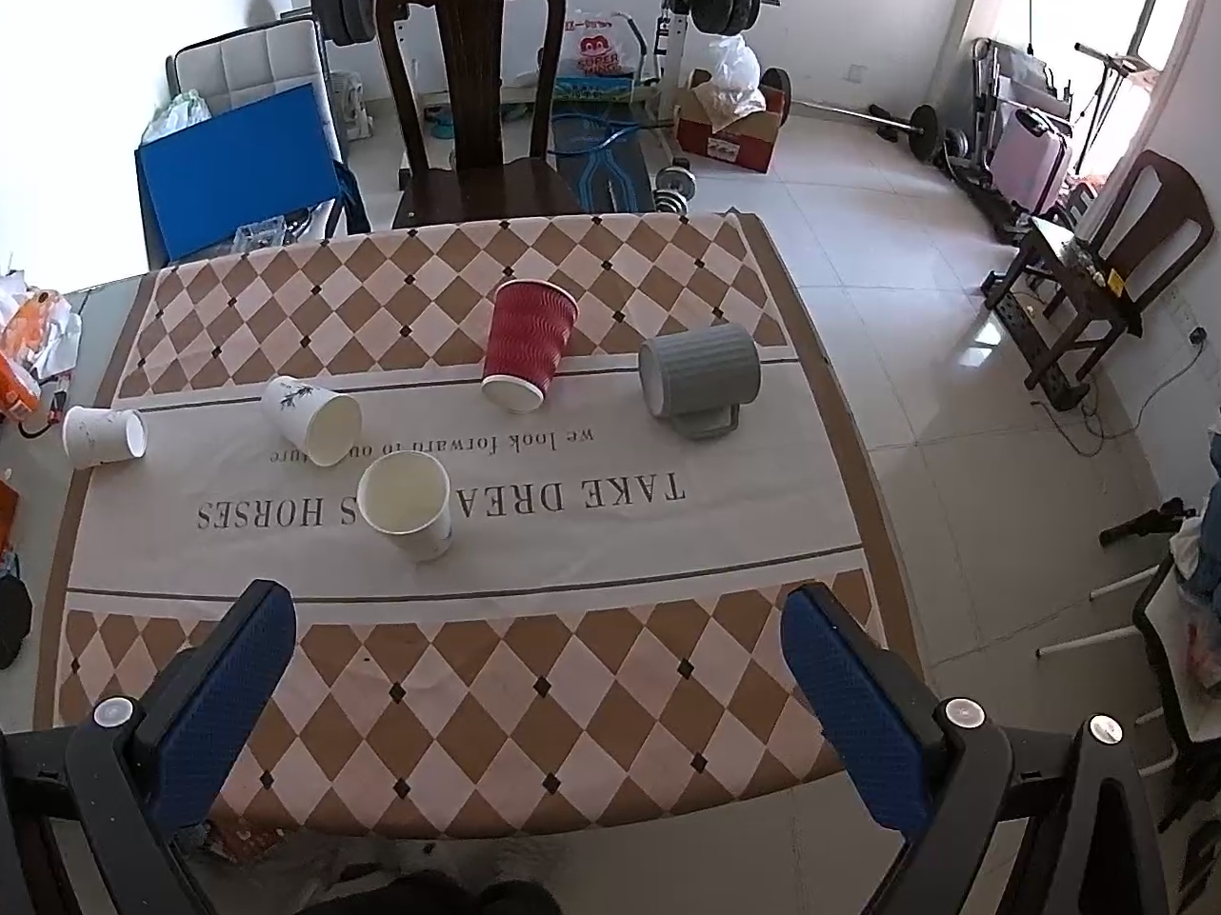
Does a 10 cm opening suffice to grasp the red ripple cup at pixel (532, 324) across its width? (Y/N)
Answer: Y
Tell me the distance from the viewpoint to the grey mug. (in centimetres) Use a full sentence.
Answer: The photo places the grey mug at a depth of 54.7 cm.
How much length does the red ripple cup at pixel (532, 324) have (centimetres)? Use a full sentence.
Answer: The physical length of the red ripple cup at pixel (532, 324) comes to roughly 13.3 cm.
